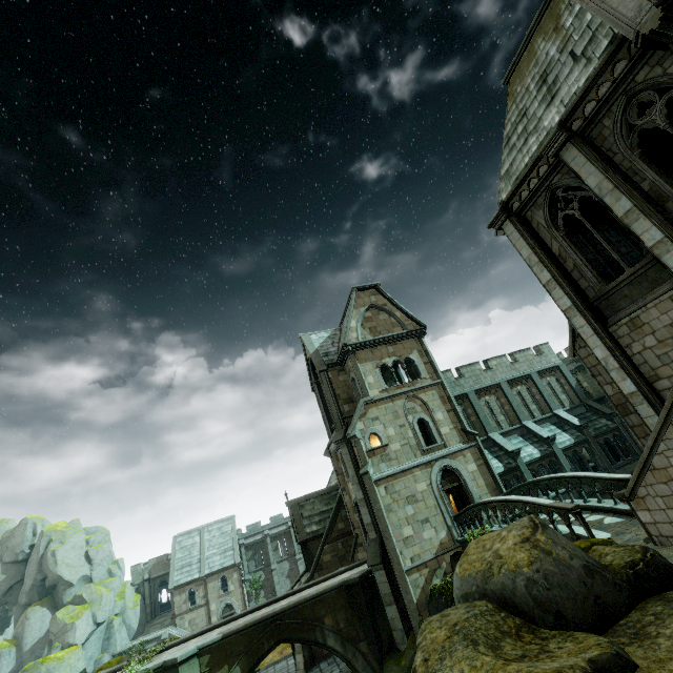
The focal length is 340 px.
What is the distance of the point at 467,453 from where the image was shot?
69.6ft

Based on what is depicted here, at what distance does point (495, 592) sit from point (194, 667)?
59.5ft

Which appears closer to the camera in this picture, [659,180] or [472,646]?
[472,646]

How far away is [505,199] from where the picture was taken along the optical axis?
14.4 metres

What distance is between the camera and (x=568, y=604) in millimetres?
5258

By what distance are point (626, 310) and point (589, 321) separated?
104 cm

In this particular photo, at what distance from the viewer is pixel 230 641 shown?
666 inches

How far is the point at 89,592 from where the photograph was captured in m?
40.2

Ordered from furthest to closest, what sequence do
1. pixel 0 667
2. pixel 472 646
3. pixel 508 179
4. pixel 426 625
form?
pixel 0 667 → pixel 508 179 → pixel 426 625 → pixel 472 646

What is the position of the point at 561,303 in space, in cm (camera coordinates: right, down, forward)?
(850, -125, 1273)

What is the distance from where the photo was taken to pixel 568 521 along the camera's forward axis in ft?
38.6

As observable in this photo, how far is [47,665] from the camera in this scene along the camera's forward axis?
17781 mm

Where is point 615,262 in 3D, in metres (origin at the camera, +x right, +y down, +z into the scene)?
(11.64, -3.09, 14.02)

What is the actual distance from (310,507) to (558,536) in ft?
84.6

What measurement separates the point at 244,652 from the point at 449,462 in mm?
14575

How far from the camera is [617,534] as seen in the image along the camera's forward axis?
1168 centimetres

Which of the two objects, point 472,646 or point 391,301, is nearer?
point 472,646

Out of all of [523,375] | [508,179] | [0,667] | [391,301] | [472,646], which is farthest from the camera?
[0,667]

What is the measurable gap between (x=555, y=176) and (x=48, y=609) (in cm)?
6319

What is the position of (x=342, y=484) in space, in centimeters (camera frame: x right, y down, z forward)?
(43, 1089, 2480)

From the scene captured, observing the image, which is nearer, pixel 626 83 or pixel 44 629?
pixel 626 83

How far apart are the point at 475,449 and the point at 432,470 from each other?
340 cm

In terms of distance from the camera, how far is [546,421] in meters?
26.3
